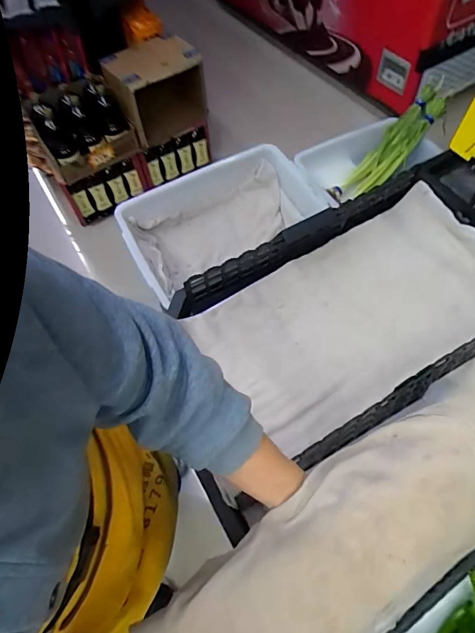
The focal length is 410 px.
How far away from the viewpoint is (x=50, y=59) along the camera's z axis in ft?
5.358

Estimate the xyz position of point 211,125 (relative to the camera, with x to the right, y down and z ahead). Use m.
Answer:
(-0.156, -1.138, 2.472)

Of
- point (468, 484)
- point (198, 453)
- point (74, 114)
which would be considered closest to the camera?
point (198, 453)

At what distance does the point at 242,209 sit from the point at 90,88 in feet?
3.239

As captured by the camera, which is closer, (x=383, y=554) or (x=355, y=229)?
(x=383, y=554)

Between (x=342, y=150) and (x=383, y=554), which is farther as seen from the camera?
(x=342, y=150)

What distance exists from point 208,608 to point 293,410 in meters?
0.402

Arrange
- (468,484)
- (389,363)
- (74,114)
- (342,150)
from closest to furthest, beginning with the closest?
(468,484) < (389,363) < (342,150) < (74,114)

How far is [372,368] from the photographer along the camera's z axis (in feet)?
2.569

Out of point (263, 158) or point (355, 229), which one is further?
point (263, 158)

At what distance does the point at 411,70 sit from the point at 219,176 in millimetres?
1519

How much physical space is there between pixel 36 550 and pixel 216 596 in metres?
0.222

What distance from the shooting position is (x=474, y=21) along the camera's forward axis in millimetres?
1886

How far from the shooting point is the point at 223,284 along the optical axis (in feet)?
2.834

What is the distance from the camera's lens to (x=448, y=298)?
2.774 ft

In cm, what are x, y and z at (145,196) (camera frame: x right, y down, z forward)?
(-24.8, -32.3, 111.8)

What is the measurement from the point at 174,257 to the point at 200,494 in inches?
26.83

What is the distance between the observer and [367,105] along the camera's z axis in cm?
252.4

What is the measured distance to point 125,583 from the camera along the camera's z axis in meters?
0.629

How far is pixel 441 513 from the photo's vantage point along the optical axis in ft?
1.531

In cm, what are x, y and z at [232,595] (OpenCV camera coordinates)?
(-0.5, 28.0, 41.6)

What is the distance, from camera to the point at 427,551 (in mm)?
456

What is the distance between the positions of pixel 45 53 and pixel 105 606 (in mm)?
1847
